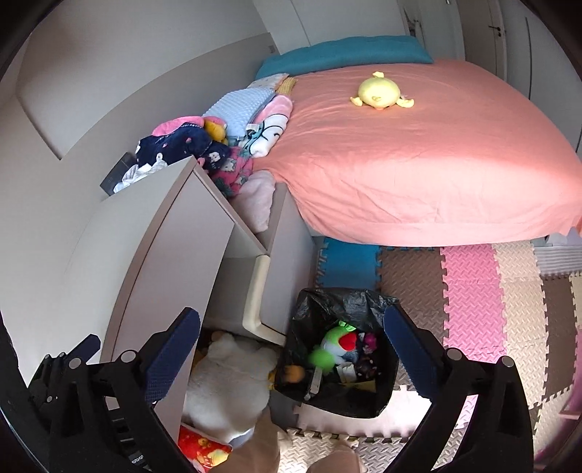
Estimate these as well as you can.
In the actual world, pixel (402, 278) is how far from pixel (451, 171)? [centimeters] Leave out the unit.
46.6
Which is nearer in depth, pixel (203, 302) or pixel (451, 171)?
pixel (203, 302)
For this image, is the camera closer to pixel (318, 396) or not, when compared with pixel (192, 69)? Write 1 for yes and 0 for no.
1
